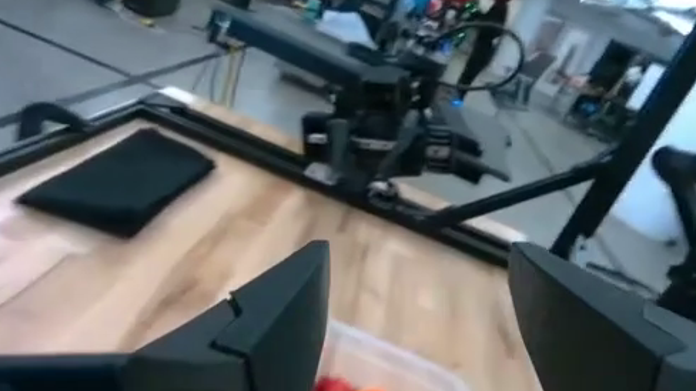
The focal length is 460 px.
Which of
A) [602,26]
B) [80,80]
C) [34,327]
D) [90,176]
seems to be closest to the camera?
[34,327]

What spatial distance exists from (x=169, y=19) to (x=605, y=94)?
4.20m

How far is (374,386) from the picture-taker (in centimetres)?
44.8

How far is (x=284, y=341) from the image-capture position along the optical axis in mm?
74

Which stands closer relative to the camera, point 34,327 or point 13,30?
point 34,327

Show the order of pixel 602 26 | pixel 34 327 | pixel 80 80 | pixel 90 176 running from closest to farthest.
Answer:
1. pixel 34 327
2. pixel 90 176
3. pixel 80 80
4. pixel 602 26

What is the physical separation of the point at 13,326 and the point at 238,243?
269 mm

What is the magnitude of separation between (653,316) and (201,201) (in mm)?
677

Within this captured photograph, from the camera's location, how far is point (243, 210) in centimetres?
71.2

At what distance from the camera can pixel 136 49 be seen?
3656 millimetres

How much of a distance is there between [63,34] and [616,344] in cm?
404.3

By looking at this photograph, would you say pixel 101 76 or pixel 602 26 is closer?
pixel 101 76

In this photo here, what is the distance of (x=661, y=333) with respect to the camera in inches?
2.42

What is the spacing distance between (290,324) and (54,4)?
4.69m

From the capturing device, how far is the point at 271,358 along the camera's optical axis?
0.224 feet

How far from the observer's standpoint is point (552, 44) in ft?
13.28

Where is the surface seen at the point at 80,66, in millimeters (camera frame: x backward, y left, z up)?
(-3139, 1768, 860)

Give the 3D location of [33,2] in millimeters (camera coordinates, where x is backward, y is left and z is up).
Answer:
(-3651, 2420, 1495)

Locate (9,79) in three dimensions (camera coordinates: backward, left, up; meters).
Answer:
(-2.627, 1.858, 0.643)

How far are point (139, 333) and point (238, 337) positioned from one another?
0.45 metres

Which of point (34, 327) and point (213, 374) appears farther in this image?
point (34, 327)

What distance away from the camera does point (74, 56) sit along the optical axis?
3.22 m

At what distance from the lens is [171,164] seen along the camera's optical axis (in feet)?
2.43
